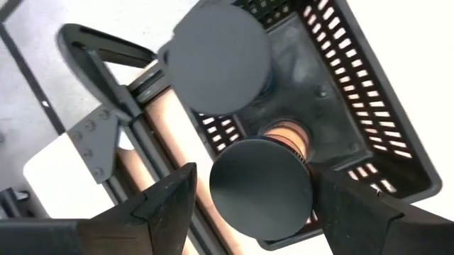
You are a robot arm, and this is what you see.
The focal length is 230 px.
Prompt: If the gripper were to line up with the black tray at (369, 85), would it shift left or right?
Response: The answer is right.

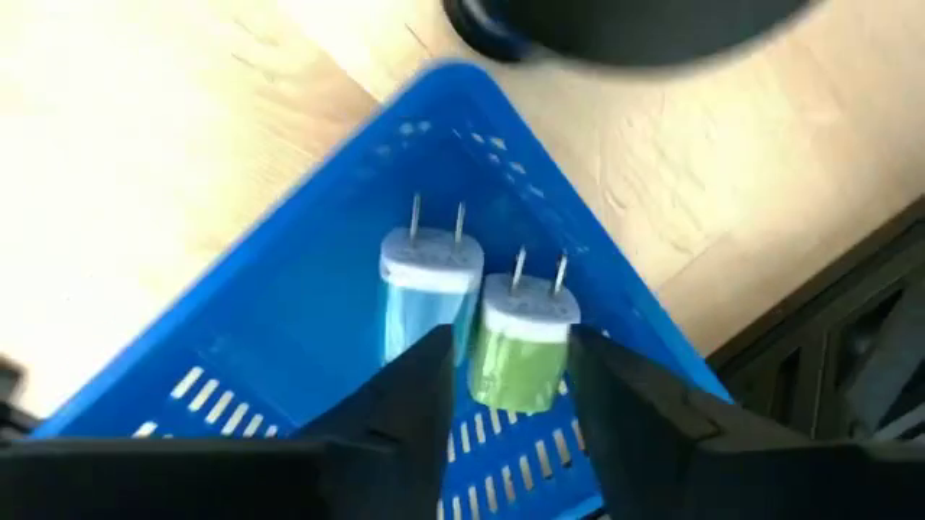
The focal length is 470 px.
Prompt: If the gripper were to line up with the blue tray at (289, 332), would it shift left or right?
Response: The answer is left.

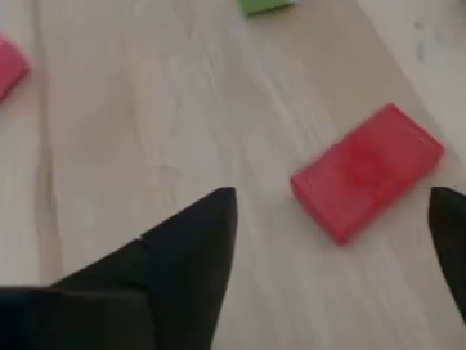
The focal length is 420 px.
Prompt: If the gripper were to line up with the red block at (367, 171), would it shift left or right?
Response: The answer is right.

